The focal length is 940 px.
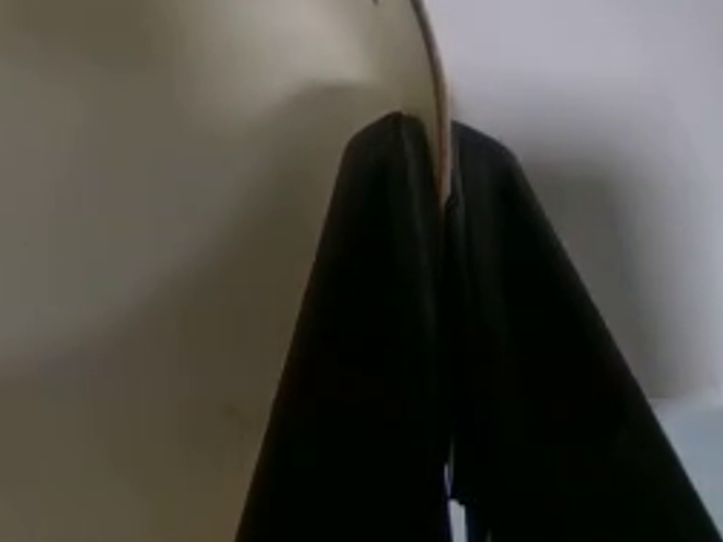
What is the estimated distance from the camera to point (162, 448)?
0.16 metres

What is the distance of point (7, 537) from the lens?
15.6cm

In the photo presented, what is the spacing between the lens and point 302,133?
16.0 centimetres

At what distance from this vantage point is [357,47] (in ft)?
0.49

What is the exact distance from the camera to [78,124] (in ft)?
0.56

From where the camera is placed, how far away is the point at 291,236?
0.16m

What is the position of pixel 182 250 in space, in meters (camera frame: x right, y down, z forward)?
(-0.032, -0.004, 0.167)

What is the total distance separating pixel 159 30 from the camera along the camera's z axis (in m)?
0.17

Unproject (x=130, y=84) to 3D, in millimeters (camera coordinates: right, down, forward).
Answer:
(-42, -34, 170)

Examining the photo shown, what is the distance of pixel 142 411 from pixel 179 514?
0.77 inches

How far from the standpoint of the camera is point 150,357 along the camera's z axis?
6.42 inches

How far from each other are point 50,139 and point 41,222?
0.01m

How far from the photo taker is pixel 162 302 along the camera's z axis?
16.5cm

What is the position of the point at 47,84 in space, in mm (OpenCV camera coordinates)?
(-58, -35, 171)
